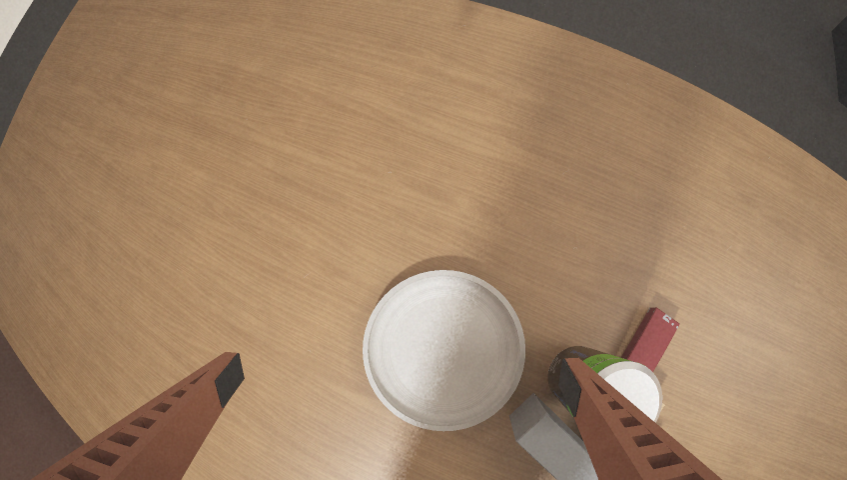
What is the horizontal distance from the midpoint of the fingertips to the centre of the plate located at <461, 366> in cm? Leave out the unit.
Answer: 1.8
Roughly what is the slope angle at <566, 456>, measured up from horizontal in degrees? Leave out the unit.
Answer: 0
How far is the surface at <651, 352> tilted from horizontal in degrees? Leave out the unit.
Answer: 0
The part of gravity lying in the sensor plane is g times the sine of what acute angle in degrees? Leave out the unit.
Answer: 13
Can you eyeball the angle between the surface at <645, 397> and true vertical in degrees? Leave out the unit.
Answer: 90
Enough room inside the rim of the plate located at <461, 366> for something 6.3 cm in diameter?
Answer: yes
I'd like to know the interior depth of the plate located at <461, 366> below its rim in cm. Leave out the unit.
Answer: 1.3
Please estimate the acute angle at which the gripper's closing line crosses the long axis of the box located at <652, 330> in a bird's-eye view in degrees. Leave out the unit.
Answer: 56
